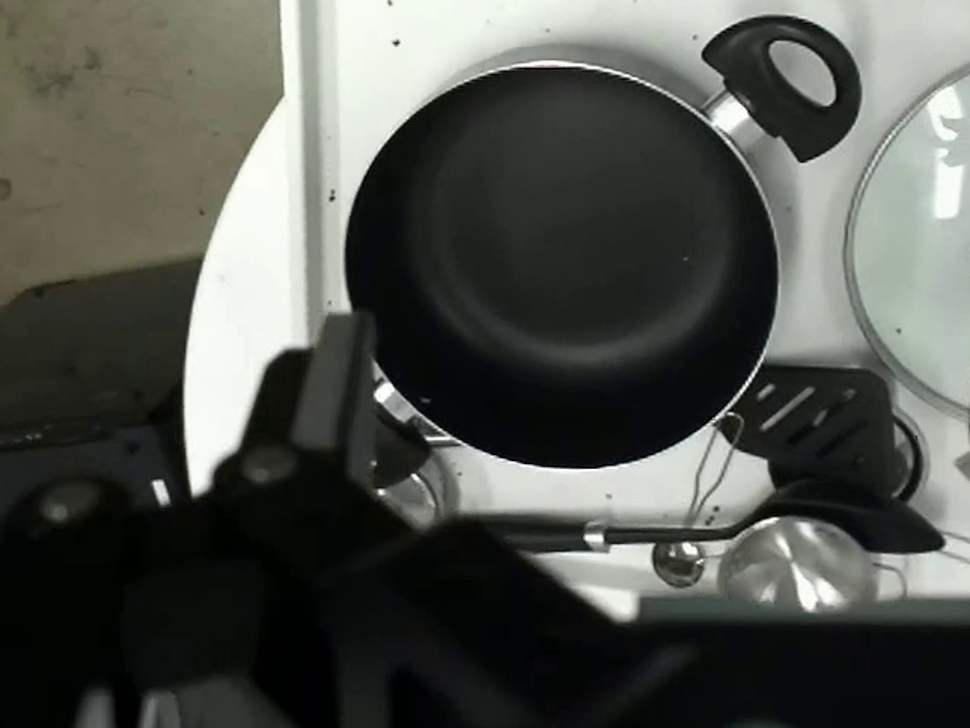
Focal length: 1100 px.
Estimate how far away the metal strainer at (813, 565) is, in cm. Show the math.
Physical span ~ 10.1 cm
Opposite edges: (722, 556), (878, 572)
Apparent span = sqrt((878 - 722)**2 + (572 - 556)**2) = 157 px
Depth = focal length * physical span / apparent span = 1100 * 10.1 / 157 = 70.8 cm
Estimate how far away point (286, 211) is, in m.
0.781
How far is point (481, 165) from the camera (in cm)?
71.6
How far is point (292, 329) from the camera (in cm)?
81.2
